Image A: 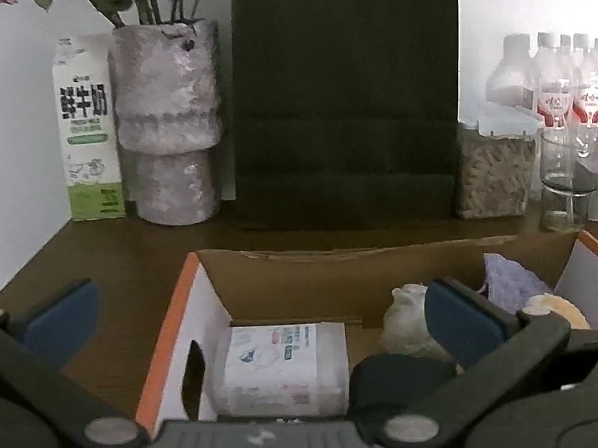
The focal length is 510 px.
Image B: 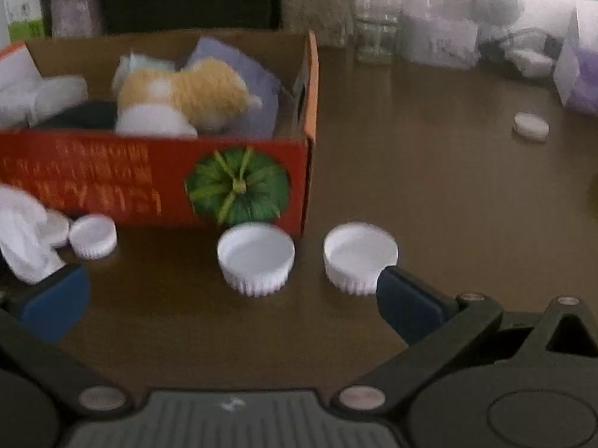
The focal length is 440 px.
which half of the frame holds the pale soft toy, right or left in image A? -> right
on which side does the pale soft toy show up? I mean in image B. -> left
